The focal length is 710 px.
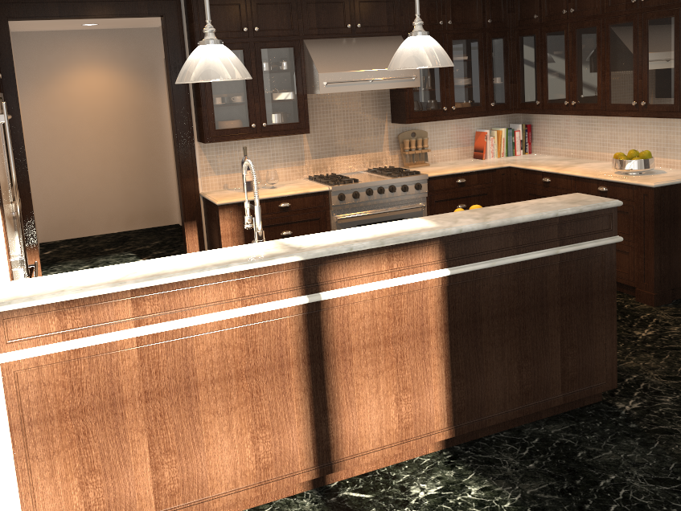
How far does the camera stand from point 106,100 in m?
8.88

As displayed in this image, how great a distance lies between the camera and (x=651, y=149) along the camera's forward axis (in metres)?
5.70

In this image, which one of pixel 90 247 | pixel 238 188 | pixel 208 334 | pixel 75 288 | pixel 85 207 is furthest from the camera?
pixel 85 207

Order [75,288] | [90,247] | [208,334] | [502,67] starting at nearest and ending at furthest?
[75,288], [208,334], [502,67], [90,247]

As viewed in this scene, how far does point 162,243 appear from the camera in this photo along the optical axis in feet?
27.7

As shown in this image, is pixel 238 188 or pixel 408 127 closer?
pixel 238 188

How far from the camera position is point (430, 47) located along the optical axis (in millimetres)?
3152

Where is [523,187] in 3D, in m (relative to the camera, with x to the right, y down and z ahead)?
(1.66, -0.61, 6.37)

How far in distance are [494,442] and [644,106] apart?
313 centimetres

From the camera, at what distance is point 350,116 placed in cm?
643

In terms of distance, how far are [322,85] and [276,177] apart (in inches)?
34.0

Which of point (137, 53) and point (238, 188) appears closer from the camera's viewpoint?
point (238, 188)

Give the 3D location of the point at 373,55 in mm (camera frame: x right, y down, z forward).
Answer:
(279, -1694, 5892)

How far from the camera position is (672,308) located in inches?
202

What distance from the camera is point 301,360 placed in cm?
303

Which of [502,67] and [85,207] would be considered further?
[85,207]

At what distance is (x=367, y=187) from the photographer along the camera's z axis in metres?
5.92

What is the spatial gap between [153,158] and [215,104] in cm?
390

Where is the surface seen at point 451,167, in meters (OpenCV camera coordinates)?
(1.02, -0.81, 6.48)

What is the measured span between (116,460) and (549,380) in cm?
205

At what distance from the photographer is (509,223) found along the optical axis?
10.8 ft

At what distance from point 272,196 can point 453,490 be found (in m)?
3.06

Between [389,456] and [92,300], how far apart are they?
156 centimetres
